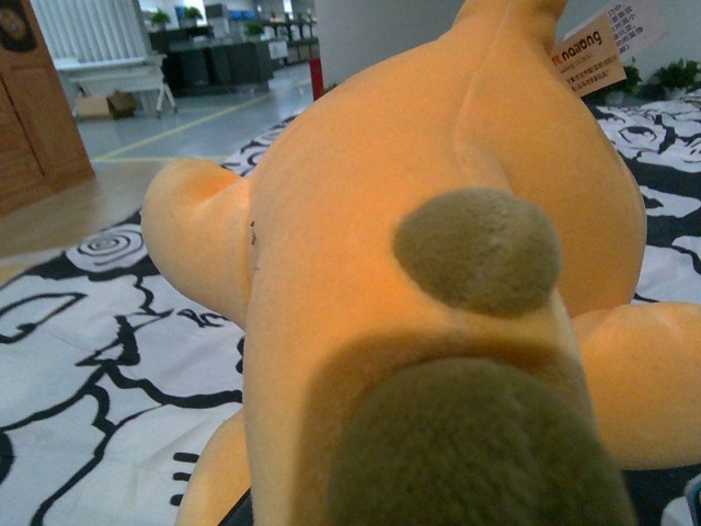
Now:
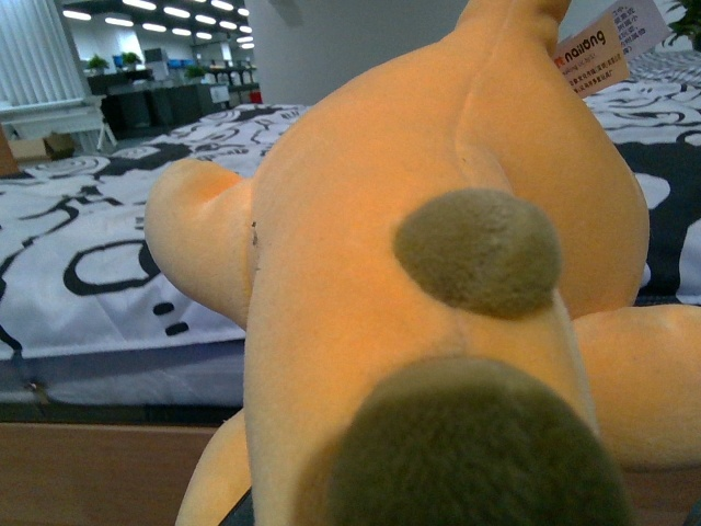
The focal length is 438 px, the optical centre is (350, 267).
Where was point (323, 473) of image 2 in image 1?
on the gripper
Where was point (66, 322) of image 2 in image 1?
out of view
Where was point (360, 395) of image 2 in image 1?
moved
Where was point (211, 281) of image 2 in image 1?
moved
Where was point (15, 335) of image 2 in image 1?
out of view
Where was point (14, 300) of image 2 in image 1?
out of view
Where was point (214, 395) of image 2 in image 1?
out of view
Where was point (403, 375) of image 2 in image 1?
moved
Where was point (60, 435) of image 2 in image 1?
out of view
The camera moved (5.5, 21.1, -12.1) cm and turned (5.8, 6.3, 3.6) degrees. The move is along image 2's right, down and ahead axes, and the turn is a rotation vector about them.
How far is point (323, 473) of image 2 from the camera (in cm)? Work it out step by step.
In image 1: it moves with the camera, so can't triangulate
Depth ≈ 6.5 cm
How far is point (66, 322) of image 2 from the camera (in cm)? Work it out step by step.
In image 1: out of view, so can't triangulate
Depth ≈ 29.3 cm
